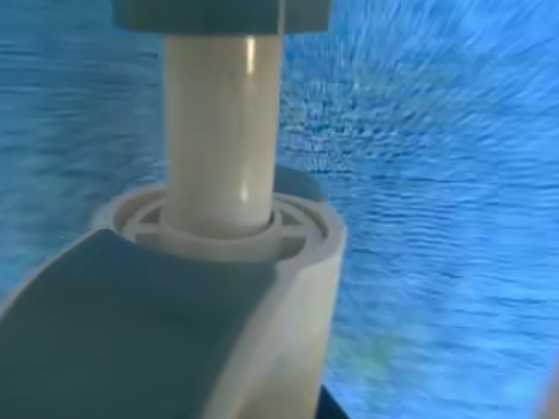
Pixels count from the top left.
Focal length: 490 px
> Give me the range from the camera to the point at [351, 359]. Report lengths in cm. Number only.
22.2
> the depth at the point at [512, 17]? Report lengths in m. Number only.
0.185
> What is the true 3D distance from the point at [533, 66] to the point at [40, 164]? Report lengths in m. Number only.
0.185
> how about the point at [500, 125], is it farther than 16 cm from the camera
yes
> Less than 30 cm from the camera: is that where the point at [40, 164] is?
yes
